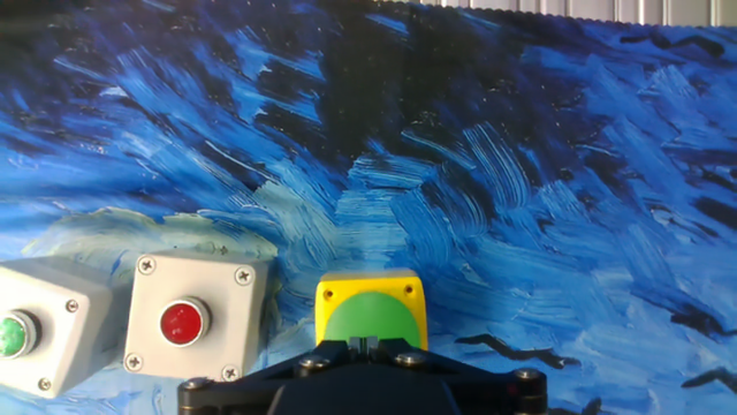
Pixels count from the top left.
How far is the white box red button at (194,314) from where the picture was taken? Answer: It's roughly 309 millimetres from the lens.
